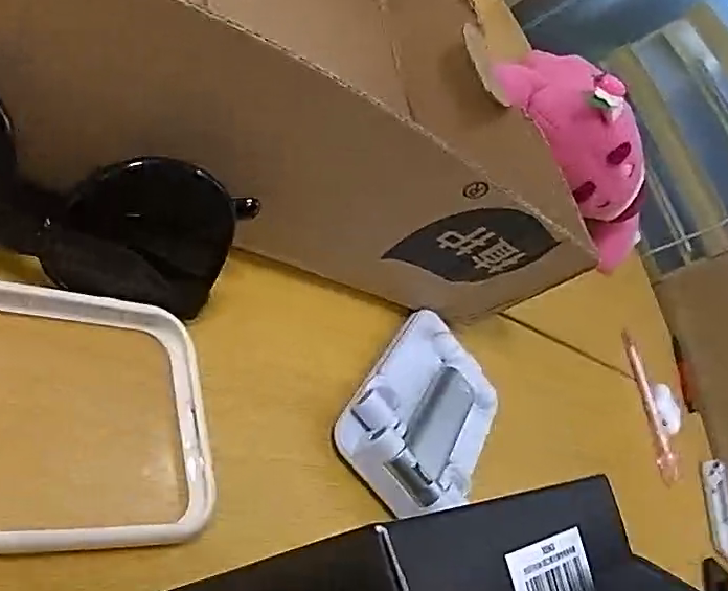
> Depth estimate for the spot at pixel (29, 383), please. Measure in millimetres.
163 mm from the camera.
> Depth estimate for the spot at pixel (142, 356), please. Measure in millimetres.
195 mm from the camera.
> Depth estimate for the spot at pixel (322, 105), please. Measure in millimetres.
189 mm from the camera.
> Depth estimate for the spot at pixel (252, 141), please. Measure in millimetres.
195 mm from the camera.
> Depth estimate for the spot at pixel (609, 13), please. Measure in millimetres.
999 mm from the camera.
> Depth estimate for the spot at pixel (296, 410), please. Measure in millimetres.
232 mm from the camera.
